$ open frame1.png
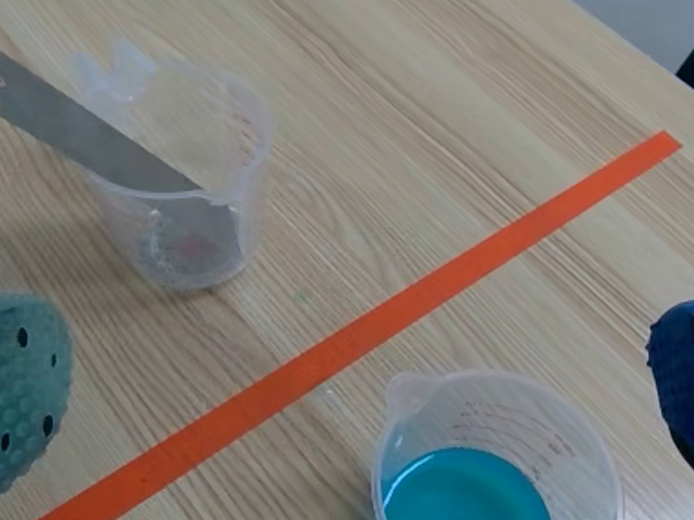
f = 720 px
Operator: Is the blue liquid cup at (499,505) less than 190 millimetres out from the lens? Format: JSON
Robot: {"estimate": false}
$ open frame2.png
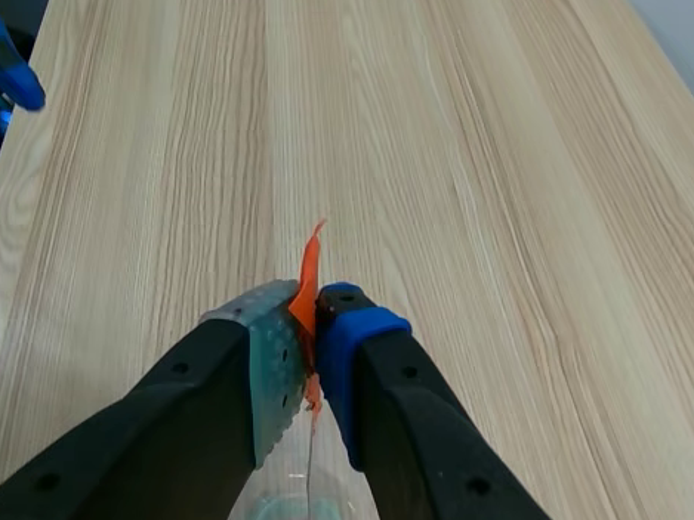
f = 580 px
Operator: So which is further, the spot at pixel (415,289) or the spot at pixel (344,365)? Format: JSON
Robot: {"estimate": "spot at pixel (415,289)"}
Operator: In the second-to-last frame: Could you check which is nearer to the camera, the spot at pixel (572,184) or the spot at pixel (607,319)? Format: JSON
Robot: {"estimate": "spot at pixel (607,319)"}
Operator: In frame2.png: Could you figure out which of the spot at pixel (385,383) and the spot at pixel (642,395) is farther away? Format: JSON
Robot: {"estimate": "spot at pixel (642,395)"}
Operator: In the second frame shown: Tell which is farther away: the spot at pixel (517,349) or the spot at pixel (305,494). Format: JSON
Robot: {"estimate": "spot at pixel (517,349)"}
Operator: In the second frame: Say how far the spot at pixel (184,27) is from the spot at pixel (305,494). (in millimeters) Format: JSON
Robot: {"estimate_mm": 446}
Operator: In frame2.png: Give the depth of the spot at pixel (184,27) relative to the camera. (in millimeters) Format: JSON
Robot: {"estimate_mm": 558}
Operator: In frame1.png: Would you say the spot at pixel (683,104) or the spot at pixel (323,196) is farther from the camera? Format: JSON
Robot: {"estimate": "spot at pixel (683,104)"}
